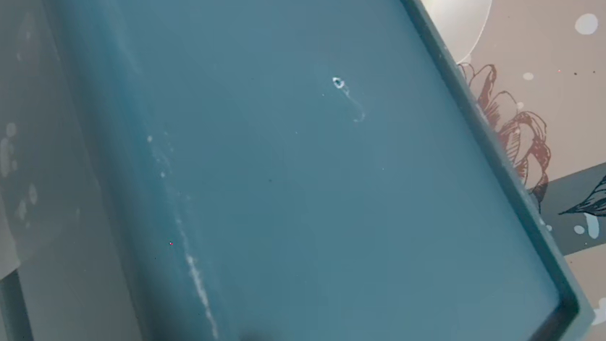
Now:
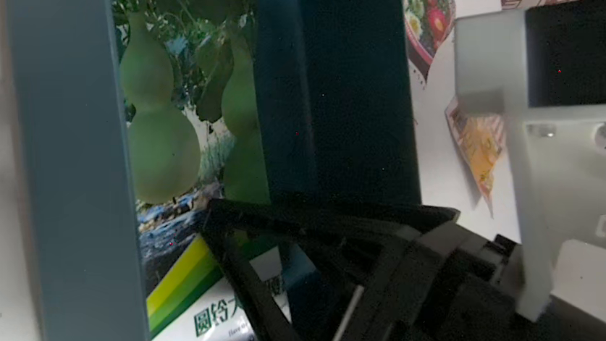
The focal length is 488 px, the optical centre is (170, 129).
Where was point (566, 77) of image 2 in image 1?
moved
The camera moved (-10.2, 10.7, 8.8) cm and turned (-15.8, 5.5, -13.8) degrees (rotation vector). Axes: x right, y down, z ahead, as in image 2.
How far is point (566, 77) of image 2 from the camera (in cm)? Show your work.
Match in image 1: it moved, so can't triangulate
Depth ≈ 13.2 cm
